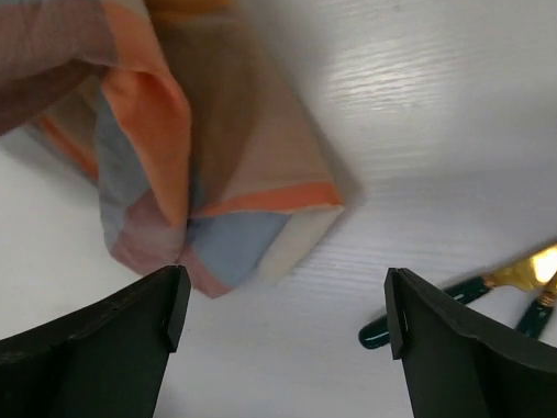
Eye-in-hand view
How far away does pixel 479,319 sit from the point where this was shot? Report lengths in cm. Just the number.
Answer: 9
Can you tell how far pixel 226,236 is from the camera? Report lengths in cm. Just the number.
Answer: 27
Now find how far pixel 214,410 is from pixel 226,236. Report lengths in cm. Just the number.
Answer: 18
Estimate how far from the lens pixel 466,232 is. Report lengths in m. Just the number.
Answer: 0.21
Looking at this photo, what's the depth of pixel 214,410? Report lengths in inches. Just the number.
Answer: 14
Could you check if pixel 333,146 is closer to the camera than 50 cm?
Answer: yep
